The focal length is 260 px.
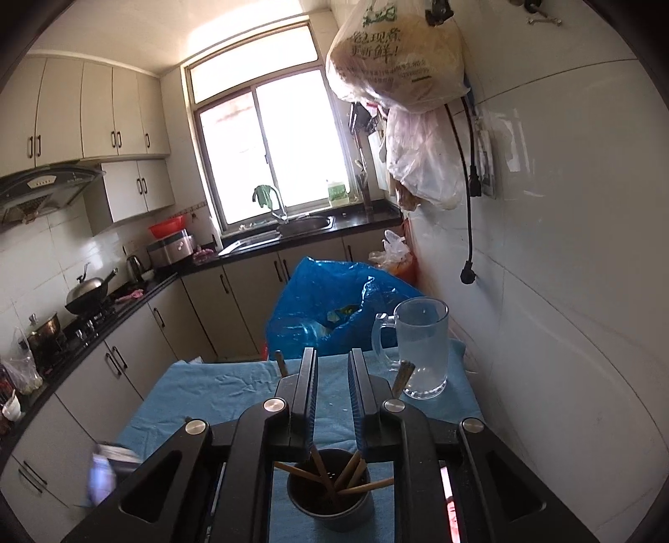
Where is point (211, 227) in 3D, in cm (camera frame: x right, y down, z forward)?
(-97.3, -50.5, 191.4)

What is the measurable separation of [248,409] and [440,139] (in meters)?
0.56

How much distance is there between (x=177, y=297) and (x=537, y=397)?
5.845 ft

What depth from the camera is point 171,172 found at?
1.73m

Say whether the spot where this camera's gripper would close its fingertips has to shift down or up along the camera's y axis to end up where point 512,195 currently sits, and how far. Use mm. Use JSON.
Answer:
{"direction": "up", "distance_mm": 184}

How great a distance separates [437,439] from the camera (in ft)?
0.20

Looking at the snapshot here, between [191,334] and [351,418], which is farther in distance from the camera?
[191,334]

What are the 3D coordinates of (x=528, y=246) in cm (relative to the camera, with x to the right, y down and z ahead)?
(30.1, -6.5, 29.9)

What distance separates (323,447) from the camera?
33.1cm

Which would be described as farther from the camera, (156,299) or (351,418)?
(156,299)

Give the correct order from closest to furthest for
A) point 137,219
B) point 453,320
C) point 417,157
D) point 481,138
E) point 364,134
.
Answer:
point 481,138 < point 417,157 < point 453,320 < point 364,134 < point 137,219

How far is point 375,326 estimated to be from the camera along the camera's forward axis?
0.39 metres

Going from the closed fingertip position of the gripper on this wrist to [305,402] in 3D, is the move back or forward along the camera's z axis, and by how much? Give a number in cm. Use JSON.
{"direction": "back", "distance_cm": 4.8}

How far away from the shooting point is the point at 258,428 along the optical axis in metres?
0.07

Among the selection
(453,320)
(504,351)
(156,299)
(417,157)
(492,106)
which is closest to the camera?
(492,106)

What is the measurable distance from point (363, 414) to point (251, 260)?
145.9 cm

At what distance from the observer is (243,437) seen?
6.2 cm

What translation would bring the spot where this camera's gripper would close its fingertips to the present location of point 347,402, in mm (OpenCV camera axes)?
(30, 156, 280)

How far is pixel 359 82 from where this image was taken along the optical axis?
34.0 centimetres

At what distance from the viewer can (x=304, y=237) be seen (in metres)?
1.38

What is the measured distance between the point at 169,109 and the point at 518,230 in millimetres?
2511

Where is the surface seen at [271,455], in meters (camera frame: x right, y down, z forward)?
(-0.017, 0.050, 0.064)

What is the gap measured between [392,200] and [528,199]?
126.6 cm

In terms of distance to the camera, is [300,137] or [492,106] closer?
[492,106]

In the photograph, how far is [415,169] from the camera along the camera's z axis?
49.0 cm

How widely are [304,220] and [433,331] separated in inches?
51.70

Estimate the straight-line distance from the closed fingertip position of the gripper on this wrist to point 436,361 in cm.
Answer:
27.8
